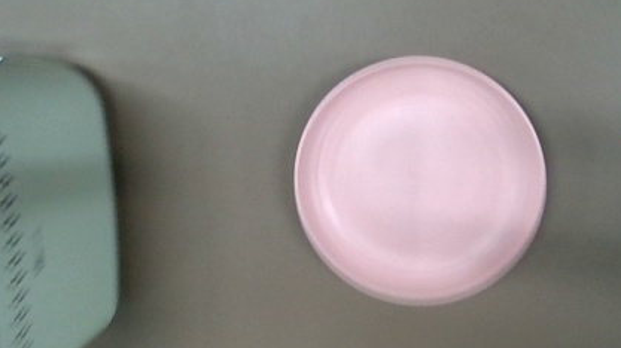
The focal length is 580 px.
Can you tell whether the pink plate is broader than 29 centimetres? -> No
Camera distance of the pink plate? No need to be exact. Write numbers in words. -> Forty-eight centimetres
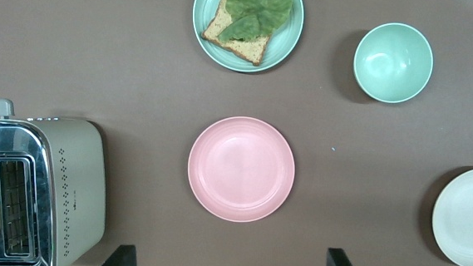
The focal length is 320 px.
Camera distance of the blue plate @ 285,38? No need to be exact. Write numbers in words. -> Fifty-nine centimetres
